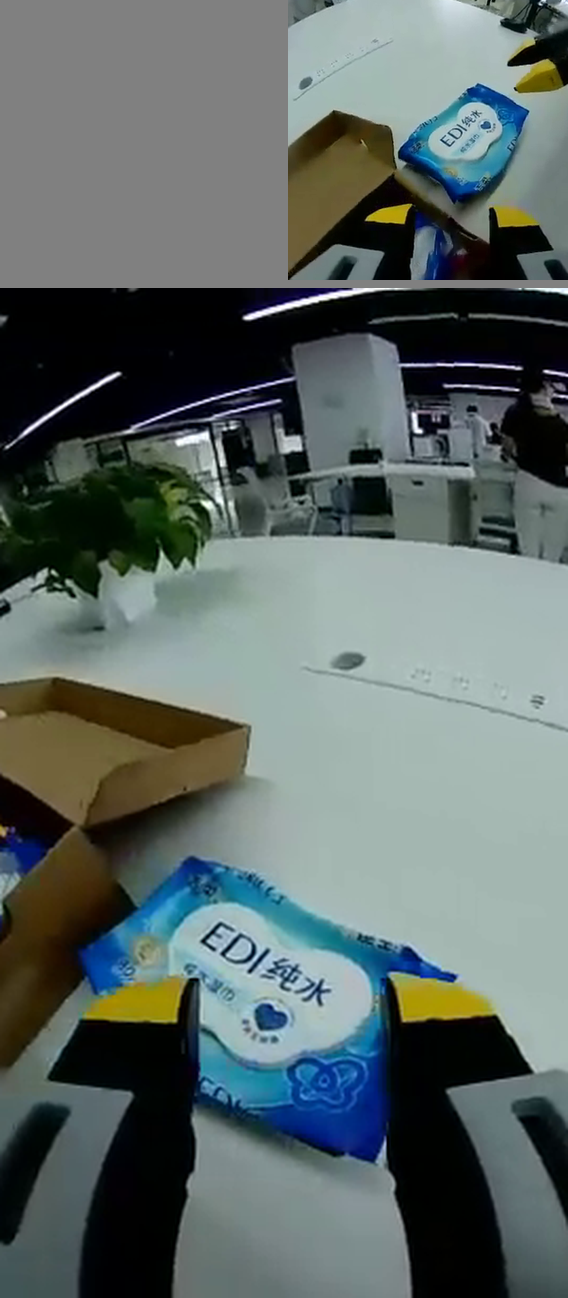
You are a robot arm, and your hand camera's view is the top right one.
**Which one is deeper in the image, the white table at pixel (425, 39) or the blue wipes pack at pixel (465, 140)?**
The white table.

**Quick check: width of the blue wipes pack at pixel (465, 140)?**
117 millimeters.

